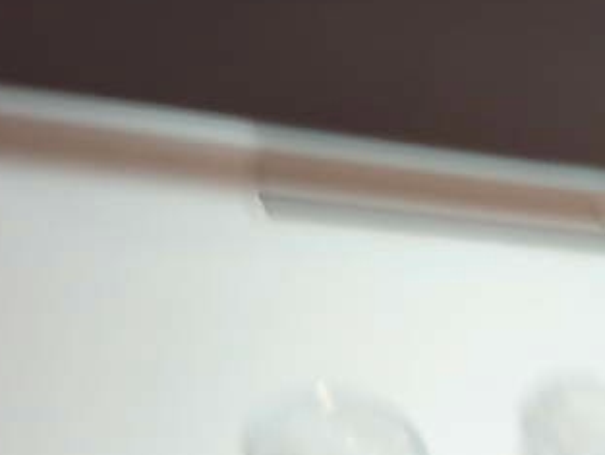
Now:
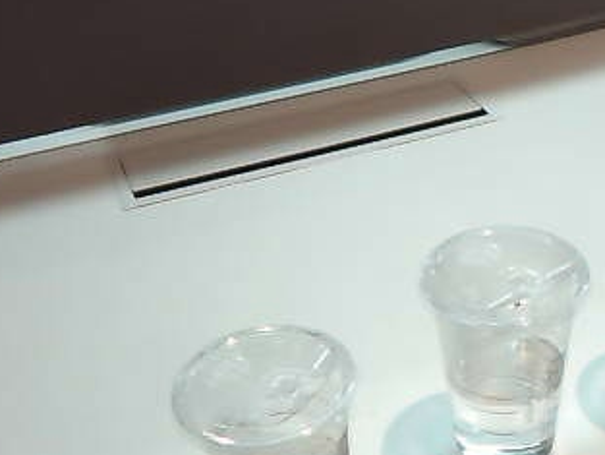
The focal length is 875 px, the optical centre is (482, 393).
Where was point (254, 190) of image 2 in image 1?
[376, 241]
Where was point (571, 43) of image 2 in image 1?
out of view
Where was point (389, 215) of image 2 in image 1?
[491, 309]
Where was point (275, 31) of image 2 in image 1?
[447, 102]
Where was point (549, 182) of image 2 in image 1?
out of view
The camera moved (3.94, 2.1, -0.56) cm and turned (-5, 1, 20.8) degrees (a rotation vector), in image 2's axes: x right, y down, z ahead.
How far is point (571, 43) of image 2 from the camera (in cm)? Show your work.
In image 1: out of view, so can't triangulate
Depth by eye ~ 108.6 cm
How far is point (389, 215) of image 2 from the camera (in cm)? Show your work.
In image 1: (491, 309)
Lens distortion: small
Without the rotation = (491, 309) rotated by (5, -1, -20.8) degrees = (431, 238)
Disparity in x = 431 - 389 = 42 px
Pixels from centre = 431 - 482 = -51 px
Depth = (focal length * move right - pixels from centre * move ahead) / disparity = (875 * 3.94 - (-51) * (-0.56)) / 42 = (3447.5 - 28.56) / 42 = 3418.94 / 42 = 81.4 cm
